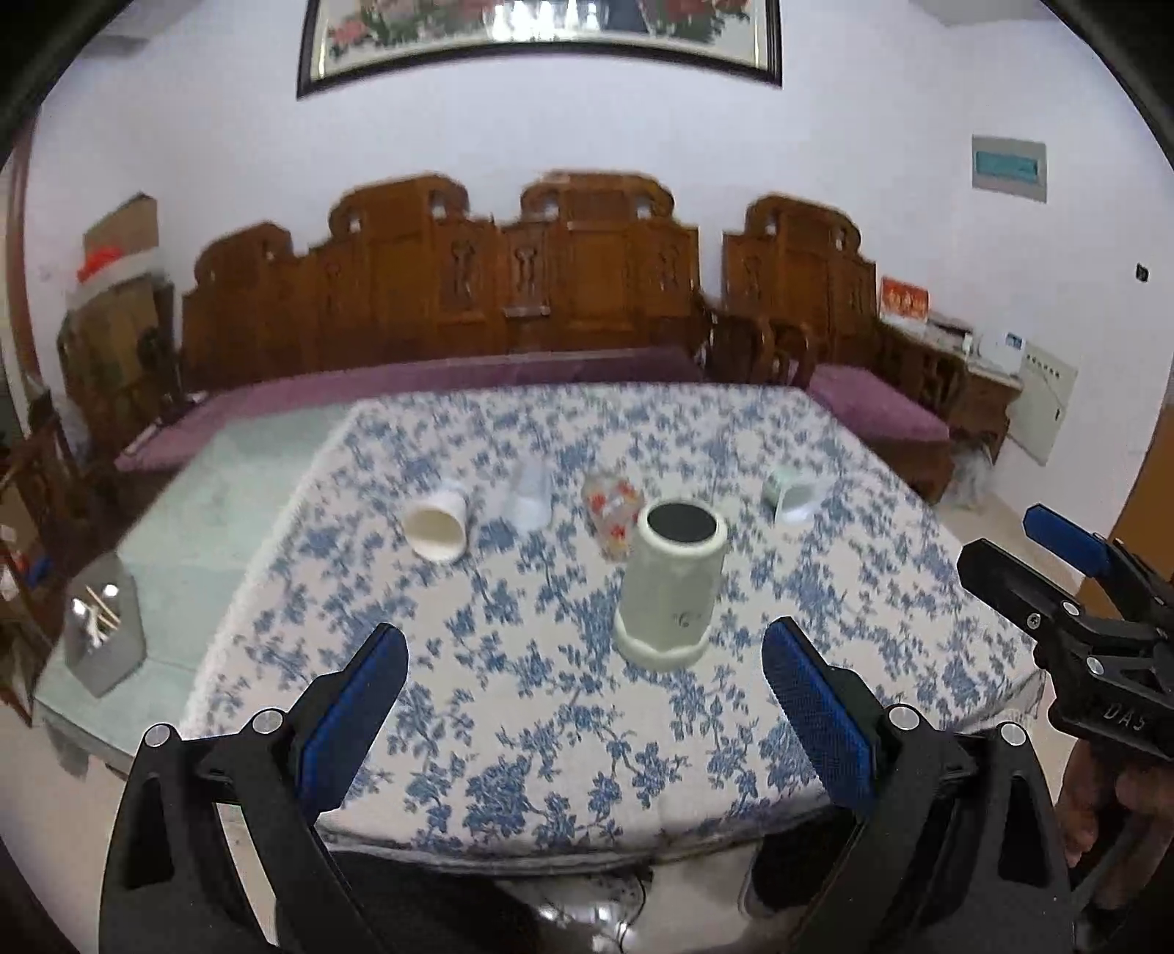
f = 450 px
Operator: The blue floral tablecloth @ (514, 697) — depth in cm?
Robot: 35.0 centimetres.
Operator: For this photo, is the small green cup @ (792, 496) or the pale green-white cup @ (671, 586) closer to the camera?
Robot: The pale green-white cup is the nearer one.
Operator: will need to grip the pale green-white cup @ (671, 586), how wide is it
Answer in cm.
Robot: It's about 7.7 centimetres across.
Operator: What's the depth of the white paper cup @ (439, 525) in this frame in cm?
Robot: Approximately 46.6 centimetres.
